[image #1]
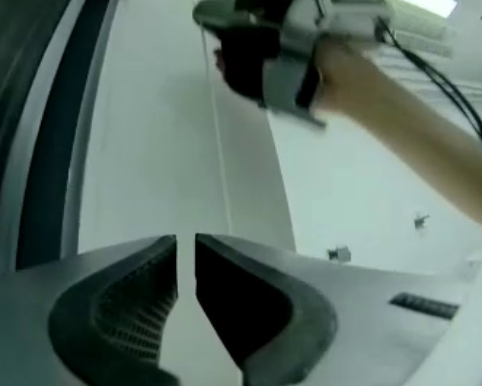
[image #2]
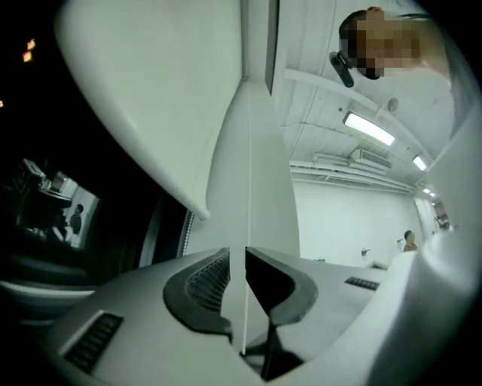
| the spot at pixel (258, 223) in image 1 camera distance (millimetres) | 235 |
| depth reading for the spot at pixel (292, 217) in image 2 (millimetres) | 231 |
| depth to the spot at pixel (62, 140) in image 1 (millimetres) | 174 |
